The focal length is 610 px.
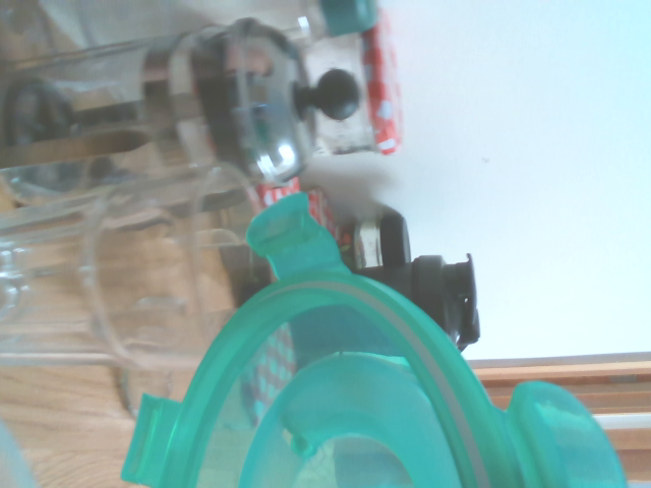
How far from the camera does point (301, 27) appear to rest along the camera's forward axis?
28.1 centimetres

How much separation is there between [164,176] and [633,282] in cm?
62.0

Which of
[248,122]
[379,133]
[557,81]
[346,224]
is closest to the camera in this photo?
[248,122]

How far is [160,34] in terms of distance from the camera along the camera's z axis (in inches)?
13.62

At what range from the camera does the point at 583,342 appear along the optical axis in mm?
883

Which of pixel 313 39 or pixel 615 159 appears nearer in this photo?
pixel 313 39

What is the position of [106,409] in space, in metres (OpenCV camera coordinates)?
(-0.135, 0.101, 0.384)

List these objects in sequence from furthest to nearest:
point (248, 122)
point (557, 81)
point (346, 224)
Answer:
point (346, 224)
point (557, 81)
point (248, 122)

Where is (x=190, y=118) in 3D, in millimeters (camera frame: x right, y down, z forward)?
(-53, -50, 244)

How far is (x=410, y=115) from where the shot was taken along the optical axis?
0.471 metres

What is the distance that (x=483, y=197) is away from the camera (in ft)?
1.870

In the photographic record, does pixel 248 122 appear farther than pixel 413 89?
No

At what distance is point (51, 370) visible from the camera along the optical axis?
340 millimetres

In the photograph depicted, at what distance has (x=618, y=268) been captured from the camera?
681mm

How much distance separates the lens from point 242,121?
0.240 metres

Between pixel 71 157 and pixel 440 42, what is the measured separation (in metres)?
0.247

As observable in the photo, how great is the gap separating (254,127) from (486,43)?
227 mm

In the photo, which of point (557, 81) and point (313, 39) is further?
point (557, 81)

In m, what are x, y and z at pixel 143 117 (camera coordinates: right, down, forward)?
(-0.074, -0.052, 0.253)

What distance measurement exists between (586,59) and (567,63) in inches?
0.48

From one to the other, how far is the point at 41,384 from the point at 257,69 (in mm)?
211

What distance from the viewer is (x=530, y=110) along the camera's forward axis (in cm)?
46.2

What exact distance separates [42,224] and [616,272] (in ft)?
2.039
